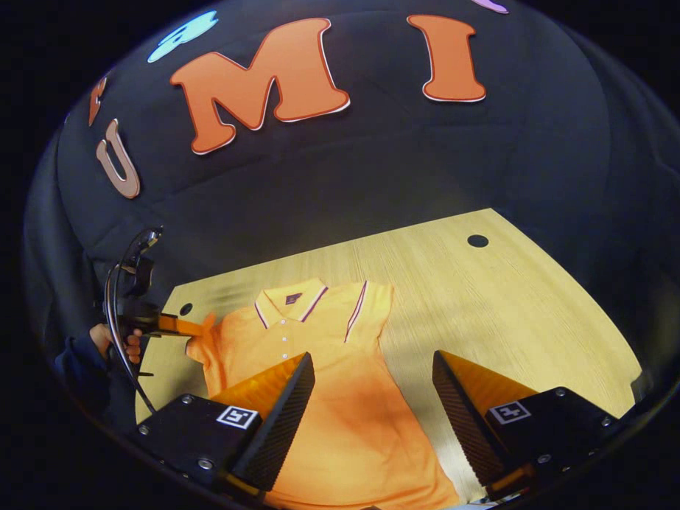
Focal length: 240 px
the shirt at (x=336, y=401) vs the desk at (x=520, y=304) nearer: The shirt.
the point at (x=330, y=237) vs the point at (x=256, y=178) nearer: The point at (x=256, y=178).
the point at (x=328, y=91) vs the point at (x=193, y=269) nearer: The point at (x=328, y=91).
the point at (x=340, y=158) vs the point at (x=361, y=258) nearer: The point at (x=340, y=158).
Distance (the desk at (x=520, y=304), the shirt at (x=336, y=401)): 0.369 m.
